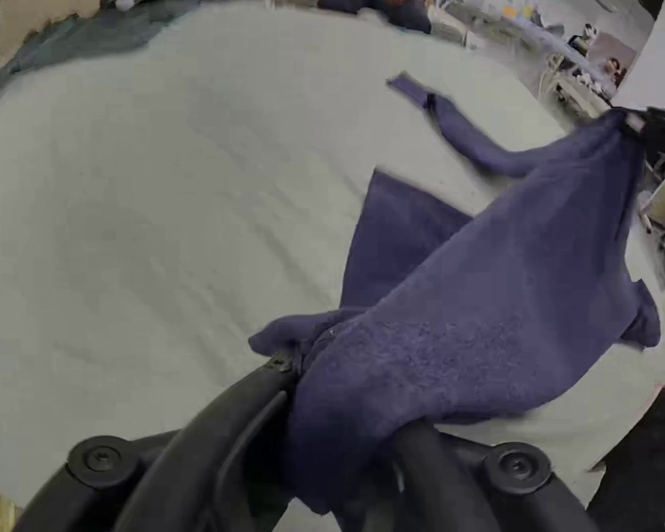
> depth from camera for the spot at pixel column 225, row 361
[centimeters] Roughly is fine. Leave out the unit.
20
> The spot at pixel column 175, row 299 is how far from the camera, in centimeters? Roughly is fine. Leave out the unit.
21
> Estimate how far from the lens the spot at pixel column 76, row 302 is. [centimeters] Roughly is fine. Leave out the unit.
18
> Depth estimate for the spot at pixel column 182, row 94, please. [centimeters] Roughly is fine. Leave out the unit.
33
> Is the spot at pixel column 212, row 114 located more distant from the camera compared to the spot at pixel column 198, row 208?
Yes
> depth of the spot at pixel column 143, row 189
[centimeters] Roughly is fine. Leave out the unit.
25
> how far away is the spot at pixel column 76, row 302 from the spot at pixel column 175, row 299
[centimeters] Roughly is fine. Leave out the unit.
10
